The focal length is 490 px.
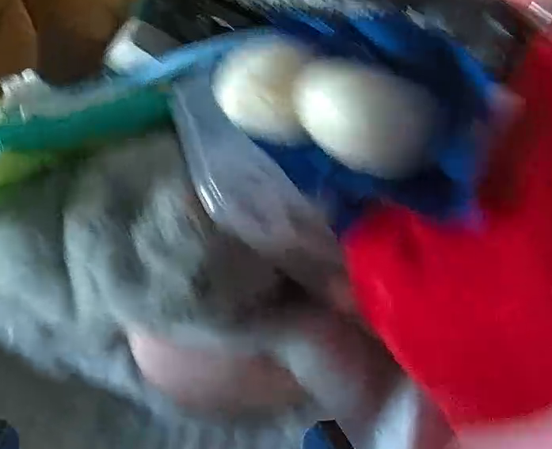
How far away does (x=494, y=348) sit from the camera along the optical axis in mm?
98

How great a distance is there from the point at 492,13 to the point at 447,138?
0.092 m

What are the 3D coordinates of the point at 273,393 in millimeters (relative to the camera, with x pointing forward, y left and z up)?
(143, 0, -51)

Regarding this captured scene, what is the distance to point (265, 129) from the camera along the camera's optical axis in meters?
0.094

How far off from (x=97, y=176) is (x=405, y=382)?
0.124 m

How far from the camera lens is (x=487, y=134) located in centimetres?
9.1

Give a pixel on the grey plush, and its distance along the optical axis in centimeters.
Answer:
(91,278), 13.4 centimeters

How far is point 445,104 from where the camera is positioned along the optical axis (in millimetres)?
91

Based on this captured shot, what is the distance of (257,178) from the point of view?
0.122 m

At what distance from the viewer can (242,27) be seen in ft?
0.597

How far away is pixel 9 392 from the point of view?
0.171 meters

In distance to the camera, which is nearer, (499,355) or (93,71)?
(499,355)

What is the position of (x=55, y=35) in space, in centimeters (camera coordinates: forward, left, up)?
(19.9, 9.6, 9.2)

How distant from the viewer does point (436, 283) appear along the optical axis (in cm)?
10.9

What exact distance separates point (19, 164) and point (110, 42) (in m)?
0.113

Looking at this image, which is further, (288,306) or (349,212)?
(288,306)

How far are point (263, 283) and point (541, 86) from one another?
0.300 feet
